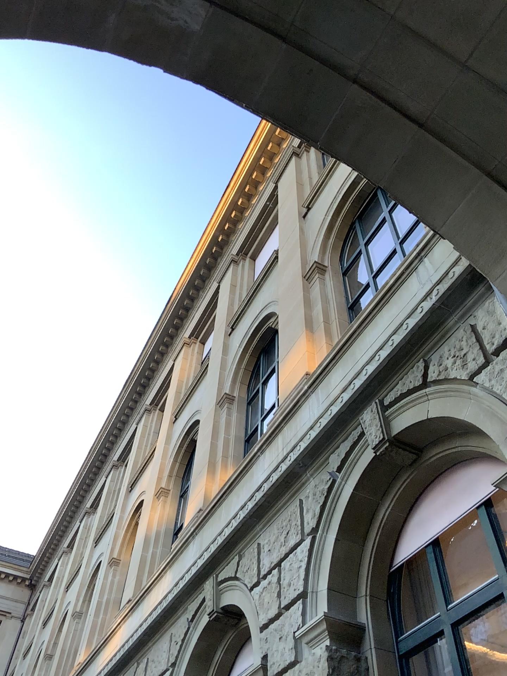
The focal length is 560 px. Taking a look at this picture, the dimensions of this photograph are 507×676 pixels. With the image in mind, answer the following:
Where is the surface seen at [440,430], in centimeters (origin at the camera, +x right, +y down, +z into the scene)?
(148, 78, 443)

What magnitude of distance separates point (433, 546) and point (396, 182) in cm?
304

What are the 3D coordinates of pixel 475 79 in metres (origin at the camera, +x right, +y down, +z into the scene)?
(1.04, -1.18, 2.64)

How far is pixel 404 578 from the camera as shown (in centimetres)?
479

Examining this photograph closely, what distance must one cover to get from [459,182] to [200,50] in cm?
139

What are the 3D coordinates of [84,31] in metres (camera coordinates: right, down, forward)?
(-0.67, -1.20, 2.25)

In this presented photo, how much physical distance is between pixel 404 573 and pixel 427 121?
3727 millimetres

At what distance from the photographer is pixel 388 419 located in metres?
4.82

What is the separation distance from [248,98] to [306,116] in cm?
32

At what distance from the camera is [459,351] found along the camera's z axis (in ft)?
14.0

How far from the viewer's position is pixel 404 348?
494cm

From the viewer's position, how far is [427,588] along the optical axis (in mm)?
4391

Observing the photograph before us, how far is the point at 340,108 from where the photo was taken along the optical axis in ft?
9.47

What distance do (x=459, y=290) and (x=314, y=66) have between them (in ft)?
7.61

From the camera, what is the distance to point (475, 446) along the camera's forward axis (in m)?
4.24

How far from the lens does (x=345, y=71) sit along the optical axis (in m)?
2.82

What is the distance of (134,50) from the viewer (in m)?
2.45
